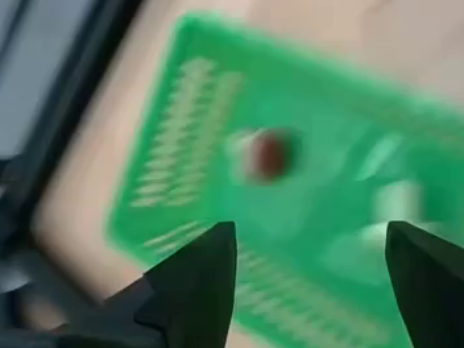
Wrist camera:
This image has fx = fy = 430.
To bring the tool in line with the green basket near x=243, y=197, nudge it left.
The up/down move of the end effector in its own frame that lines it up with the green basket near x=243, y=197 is 1.5 in down.
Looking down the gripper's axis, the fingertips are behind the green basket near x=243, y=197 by 4.8 in.
